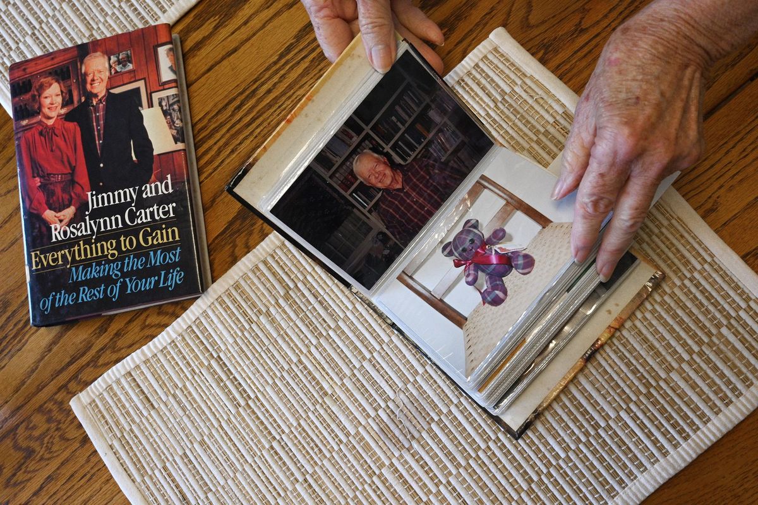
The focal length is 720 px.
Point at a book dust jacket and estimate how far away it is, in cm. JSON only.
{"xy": [105, 177], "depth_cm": 63.5}
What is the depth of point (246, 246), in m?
0.635
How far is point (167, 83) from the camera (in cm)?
64.4
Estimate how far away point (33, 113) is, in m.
0.655
